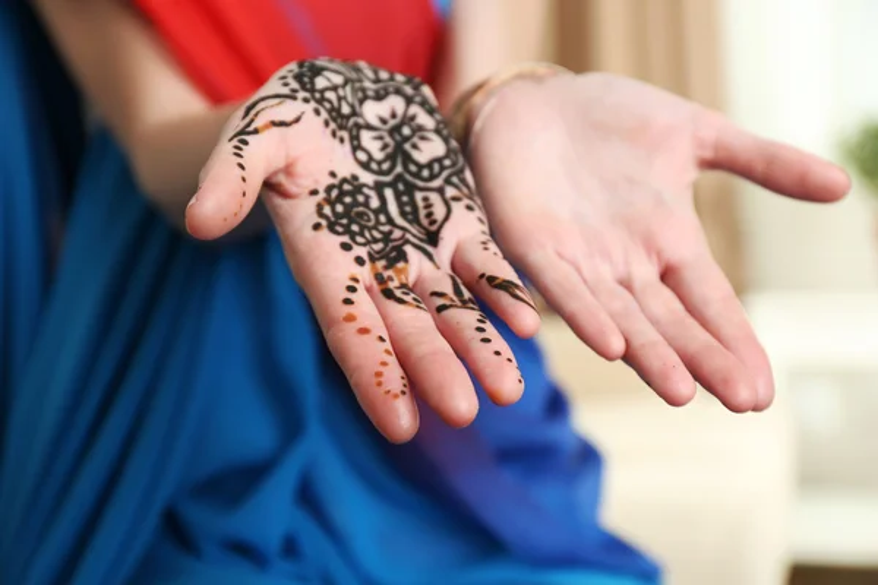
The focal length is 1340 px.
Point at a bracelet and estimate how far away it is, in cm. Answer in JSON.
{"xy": [488, 91], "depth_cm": 63.4}
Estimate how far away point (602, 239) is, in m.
0.58
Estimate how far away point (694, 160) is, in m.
0.60
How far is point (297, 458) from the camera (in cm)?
63.2
